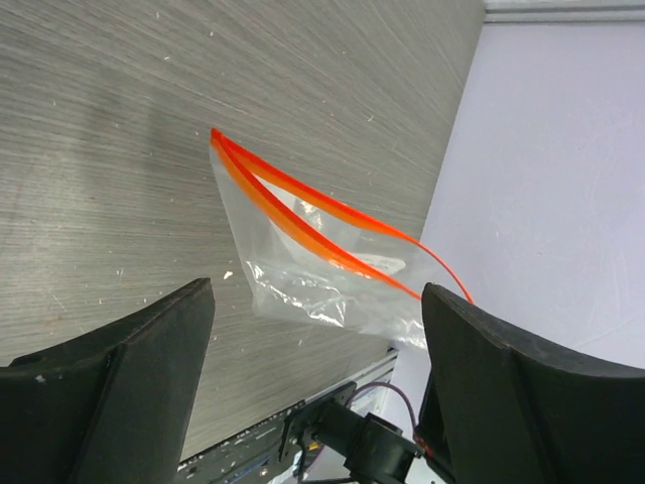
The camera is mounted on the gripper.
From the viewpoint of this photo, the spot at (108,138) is 24 centimeters away.
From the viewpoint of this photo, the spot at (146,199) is 27 centimeters away.
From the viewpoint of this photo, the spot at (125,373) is 8 centimeters away.
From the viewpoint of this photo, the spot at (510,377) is 8 centimeters away.
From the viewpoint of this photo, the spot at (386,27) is 47 centimeters away.
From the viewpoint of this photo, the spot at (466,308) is 11 centimeters away.
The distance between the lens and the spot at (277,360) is 48 centimeters.
